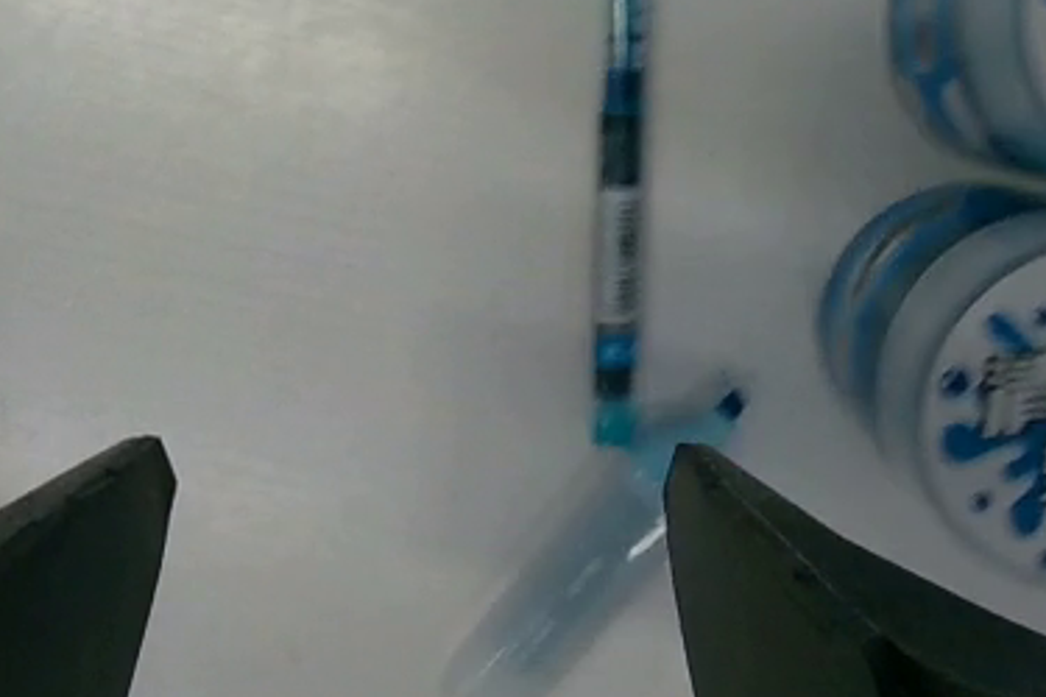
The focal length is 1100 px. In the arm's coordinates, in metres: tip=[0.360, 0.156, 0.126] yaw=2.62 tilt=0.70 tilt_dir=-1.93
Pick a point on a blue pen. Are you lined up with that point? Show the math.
Blue pen: at (626, 71)
Where the gripper would land if it went straight down: (496, 324)
Error right in the image ≈ 0.027 m
Error up in the image ≈ 0.057 m
Image right, in the arm's axes = (cos(yaw), sin(yaw)) = (cos(2.62), sin(2.62)) = (-0.867, 0.498)
Image up, in the arm's axes = (-sin(yaw), cos(yaw)) = (-0.498, -0.867)
Move = error right × image right + error up × image up = 0.027 × (-0.867, 0.498) + 0.057 × (-0.498, -0.867) = (-0.052, -0.036) m
New position = tip + move = (0.360, 0.156) + (-0.052, -0.036) = (0.308, 0.120) m
Length of the move = √((-0.052)² + (-0.036)²) = 0.063 m
Lined up (within 0.02 m)? 0.063 ≥ 0.02, so no
